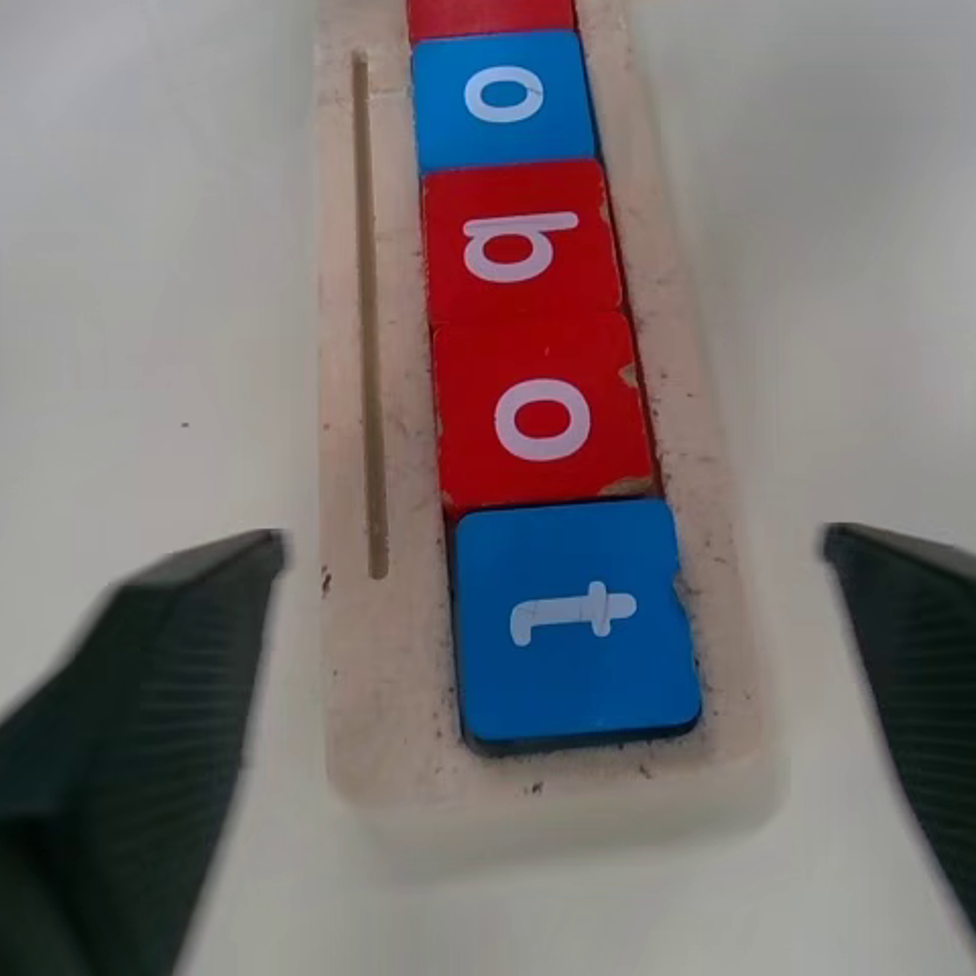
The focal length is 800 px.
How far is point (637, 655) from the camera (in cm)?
10.6
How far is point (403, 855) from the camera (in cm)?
10.3
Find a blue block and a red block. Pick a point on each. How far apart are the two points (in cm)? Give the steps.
Blue block: pixel (537, 120), depth ≈ 14.7 cm
Red block: pixel (519, 234), depth ≈ 13.5 cm
Gap in the image plane ≈ 2.5 cm
Depth gap = 14.7 - 13.5 = 1.2 cm
Total distance = sqrt(gap in the image plane^2 + depth gap^2) = sqrt(2.5^2 + 1.2^2) = 2.8 cm
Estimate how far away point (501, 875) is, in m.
0.103
